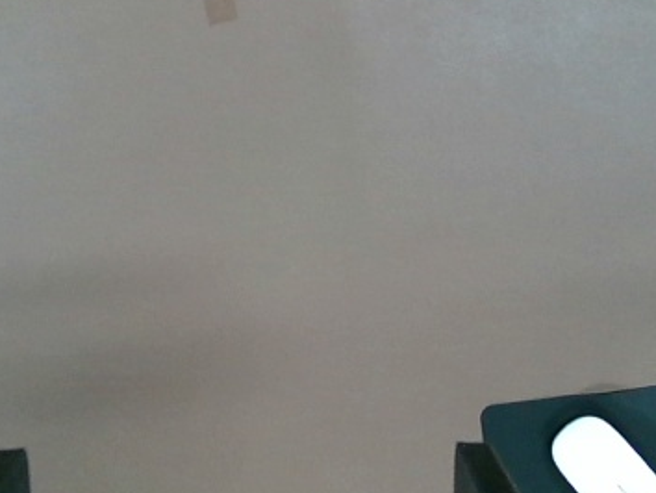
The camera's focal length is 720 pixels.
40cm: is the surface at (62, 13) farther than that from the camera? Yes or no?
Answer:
yes
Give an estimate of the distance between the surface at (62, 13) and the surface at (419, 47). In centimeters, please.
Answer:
29cm
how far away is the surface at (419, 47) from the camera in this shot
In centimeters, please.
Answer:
56cm
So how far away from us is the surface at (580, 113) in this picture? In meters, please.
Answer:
0.58m
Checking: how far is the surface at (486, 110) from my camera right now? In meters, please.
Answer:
0.58m
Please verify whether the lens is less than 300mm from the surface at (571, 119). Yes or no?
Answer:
no
